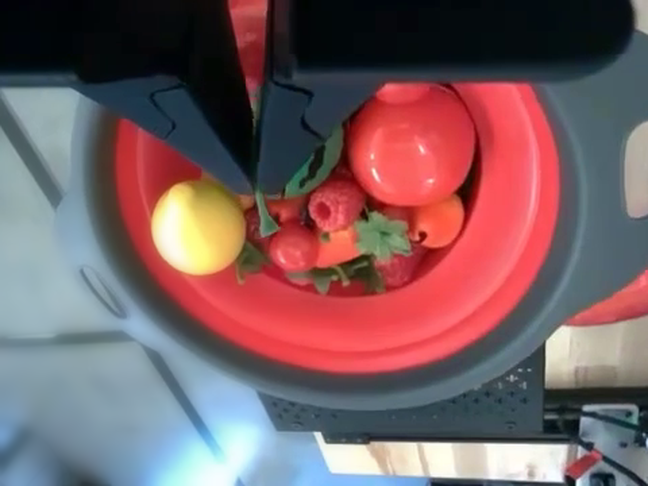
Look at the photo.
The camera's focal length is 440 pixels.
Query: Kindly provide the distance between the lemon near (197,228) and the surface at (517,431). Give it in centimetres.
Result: around 28.7 centimeters
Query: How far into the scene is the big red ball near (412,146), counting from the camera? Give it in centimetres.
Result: around 17.9 centimeters
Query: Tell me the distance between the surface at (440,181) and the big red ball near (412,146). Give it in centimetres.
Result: around 2.0 centimeters
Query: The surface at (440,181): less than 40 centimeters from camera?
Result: yes
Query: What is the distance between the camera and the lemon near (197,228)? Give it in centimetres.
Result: around 18.8 centimeters
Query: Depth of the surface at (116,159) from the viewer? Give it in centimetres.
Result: around 17.9 centimeters
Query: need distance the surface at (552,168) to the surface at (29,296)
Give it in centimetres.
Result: around 215.3 centimeters
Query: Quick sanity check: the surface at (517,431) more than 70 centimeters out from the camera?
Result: no
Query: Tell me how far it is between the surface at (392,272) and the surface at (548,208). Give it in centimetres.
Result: around 8.2 centimeters
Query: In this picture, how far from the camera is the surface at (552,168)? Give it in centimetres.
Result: around 15.6 centimeters
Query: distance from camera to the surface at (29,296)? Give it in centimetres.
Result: around 180.5 centimeters
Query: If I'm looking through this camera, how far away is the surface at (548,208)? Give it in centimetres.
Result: around 16.6 centimeters
